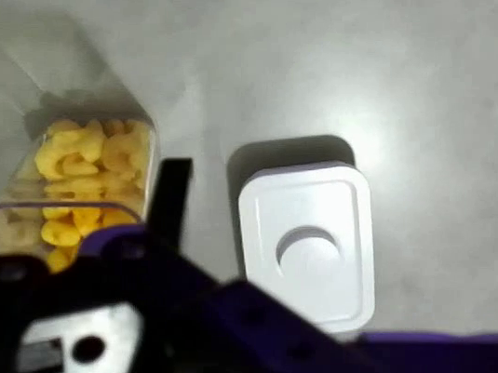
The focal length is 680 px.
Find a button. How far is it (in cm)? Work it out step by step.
Pixel: (309, 253)
Opposite edges: (277, 262), (337, 247)
Span in the image = sqrt((337 - 277)^2 + (262 - 247)^2) = 62 px
Actual span ≈ 5.1 cm
Distance from the camera = focal length * actual span / span in the image = 680 * 5.1 / 62 = 55.9 cm
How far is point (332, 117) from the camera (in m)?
0.551
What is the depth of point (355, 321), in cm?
59.7
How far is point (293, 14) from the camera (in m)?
0.517
